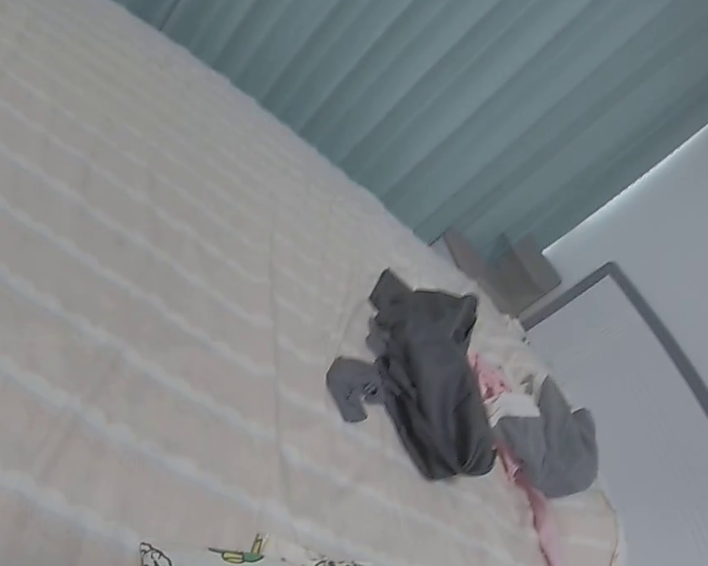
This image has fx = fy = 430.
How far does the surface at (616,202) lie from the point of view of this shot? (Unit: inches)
about 67.8 in
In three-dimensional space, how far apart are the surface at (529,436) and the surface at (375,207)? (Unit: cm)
about 76.7 cm
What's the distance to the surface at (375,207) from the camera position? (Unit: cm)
about 129.4 cm
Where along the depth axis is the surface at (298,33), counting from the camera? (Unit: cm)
about 132.4 cm
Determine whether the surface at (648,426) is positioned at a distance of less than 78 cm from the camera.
no
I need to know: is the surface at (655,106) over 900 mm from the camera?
yes
